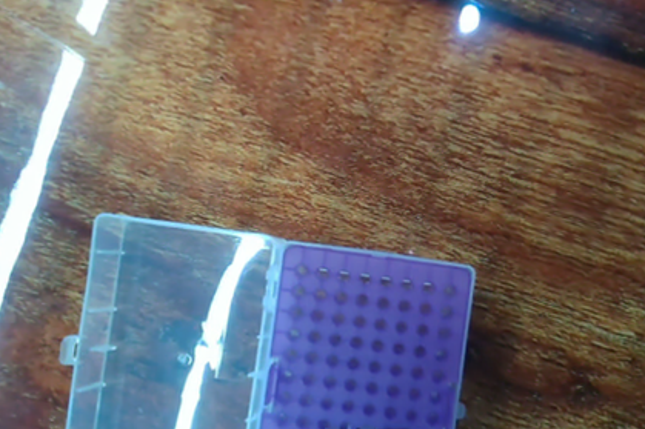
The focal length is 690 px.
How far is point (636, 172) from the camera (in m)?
0.334
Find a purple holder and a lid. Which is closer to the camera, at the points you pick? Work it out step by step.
Purple holder: at (373, 308), depth ≈ 28.9 cm
Lid: at (163, 360), depth ≈ 33.3 cm
Compare the depths: 28.9 < 33.3
Closer: purple holder
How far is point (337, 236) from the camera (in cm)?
33.5
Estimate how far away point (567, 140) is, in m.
0.334
